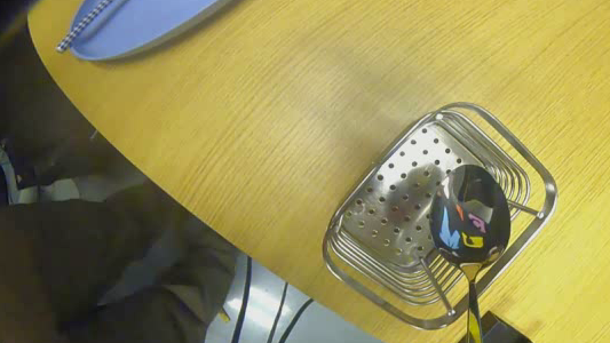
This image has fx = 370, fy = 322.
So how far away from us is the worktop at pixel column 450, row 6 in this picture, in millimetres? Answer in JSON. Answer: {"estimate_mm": 247}
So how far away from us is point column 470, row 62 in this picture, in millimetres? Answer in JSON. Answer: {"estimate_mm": 245}
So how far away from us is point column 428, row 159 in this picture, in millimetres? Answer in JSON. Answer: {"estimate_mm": 245}
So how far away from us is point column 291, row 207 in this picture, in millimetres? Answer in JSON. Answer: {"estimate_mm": 261}
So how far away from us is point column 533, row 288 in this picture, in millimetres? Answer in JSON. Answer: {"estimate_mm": 236}
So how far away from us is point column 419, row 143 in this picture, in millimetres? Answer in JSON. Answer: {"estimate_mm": 246}
